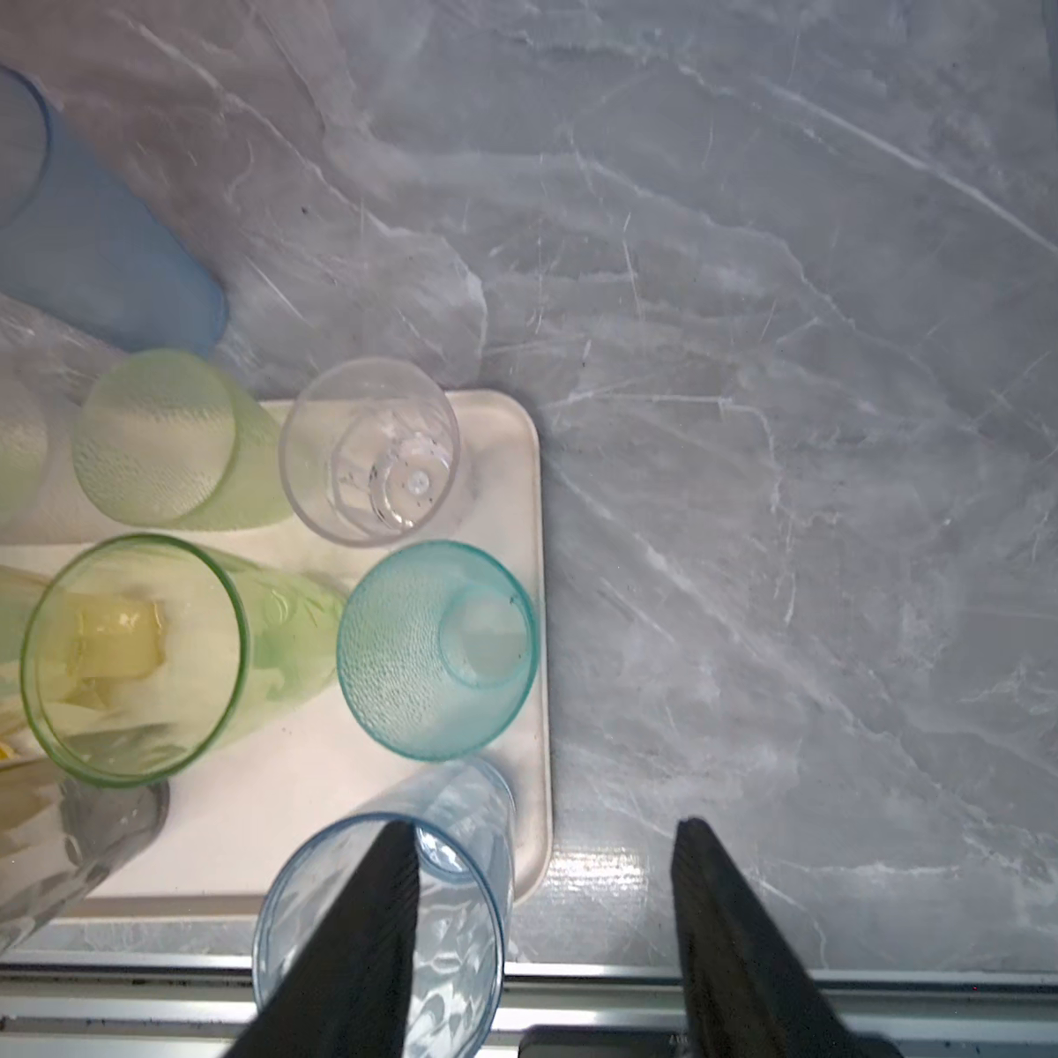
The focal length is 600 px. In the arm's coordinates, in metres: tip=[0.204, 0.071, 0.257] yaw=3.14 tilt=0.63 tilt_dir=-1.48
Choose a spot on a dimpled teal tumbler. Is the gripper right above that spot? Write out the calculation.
Dimpled teal tumbler: pixel (436, 622)
Going straight down, the gripper lands at: (576, 678)
Error right in the image ≈ -0.053 m
Error up in the image ≈ 0.031 m
Image right, in the arm's axes = (cos(yaw), sin(yaw)) = (cos(3.14), sin(3.14)) = (-1.000, 0.002)
Image up, in the arm's axes = (-sin(yaw), cos(yaw)) = (-0.002, -1.000)
Move = error right * image right + error up * image up = -0.053 * (-1.000, 0.002) + 0.031 * (-0.002, -1.000) = (0.053, -0.031) m
Target = tip + move = (0.204, 0.071) + (0.053, -0.031) = (0.257, 0.040) m
Length of the move = sqrt(0.053^2 + (-0.031)^2) = 0.061 m
Lined up (within 0.02 m)? 0.061 >= 0.02, so no
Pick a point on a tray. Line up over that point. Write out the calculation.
Tray: pixel (307, 765)
Going straight down, the gripper lands at: (576, 678)
Error right in the image ≈ -0.154 m
Error up in the image ≈ -0.045 m
Image right, in the arm's axes = (cos(yaw), sin(yaw)) = (cos(3.14), sin(3.14)) = (-1.000, 0.002)
Image up, in the arm's axes = (-sin(yaw), cos(yaw)) = (-0.002, -1.000)
Move = error right * image right + error up * image up = -0.154 * (-1.000, 0.002) + (-0.045) * (-0.002, -1.000) = (0.154, 0.045) m
Target = tip + move = (0.204, 0.071) + (0.154, 0.045) = (0.358, 0.116) m
Length of the move = sqrt(0.154^2 + 0.045^2) = 0.160 m
Lined up before the move (within 0.02 m)? 0.160 >= 0.02, so no
